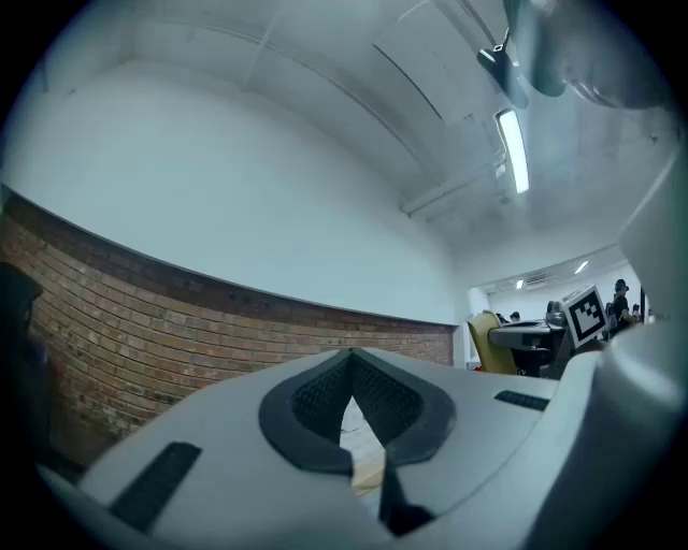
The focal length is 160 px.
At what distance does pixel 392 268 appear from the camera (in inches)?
61.79

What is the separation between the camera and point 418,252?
6.751 feet

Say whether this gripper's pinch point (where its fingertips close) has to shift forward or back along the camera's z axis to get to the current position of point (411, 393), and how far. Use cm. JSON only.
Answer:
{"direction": "back", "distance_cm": 5.0}

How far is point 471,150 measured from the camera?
154.7 centimetres

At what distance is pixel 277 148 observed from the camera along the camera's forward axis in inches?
40.61

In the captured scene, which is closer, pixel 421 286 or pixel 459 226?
pixel 421 286

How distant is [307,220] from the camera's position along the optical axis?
106.4cm

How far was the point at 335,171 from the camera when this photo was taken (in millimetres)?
1398

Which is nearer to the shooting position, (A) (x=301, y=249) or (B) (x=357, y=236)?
(A) (x=301, y=249)

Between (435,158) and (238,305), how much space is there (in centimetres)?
269.5

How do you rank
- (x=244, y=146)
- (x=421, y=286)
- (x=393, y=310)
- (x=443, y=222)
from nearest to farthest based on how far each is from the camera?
(x=244, y=146) → (x=393, y=310) → (x=421, y=286) → (x=443, y=222)

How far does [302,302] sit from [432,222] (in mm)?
2882

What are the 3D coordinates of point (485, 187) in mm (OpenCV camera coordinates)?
(2285, -1395, 2001)

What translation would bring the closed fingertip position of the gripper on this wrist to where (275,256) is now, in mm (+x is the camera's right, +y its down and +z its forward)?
(-402, -143, 754)

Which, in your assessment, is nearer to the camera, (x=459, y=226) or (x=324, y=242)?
(x=324, y=242)

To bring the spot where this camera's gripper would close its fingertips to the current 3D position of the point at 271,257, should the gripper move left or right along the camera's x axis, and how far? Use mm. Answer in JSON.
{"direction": "left", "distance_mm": 420}

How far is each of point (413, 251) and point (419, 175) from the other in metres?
1.092

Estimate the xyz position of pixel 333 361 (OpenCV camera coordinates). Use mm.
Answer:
(-8, 55, 92)

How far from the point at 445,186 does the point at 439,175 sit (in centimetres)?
50.7

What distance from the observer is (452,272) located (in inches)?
115.72

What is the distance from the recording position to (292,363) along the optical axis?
0.286ft

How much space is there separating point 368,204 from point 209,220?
54.02 inches

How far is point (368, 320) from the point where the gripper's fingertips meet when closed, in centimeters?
132.0

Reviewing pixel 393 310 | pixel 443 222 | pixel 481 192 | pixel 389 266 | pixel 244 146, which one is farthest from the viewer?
pixel 443 222

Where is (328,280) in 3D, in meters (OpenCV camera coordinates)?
(-0.116, 0.058, 1.050)

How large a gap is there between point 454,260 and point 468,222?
0.855 metres

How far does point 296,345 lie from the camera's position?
93.4 centimetres
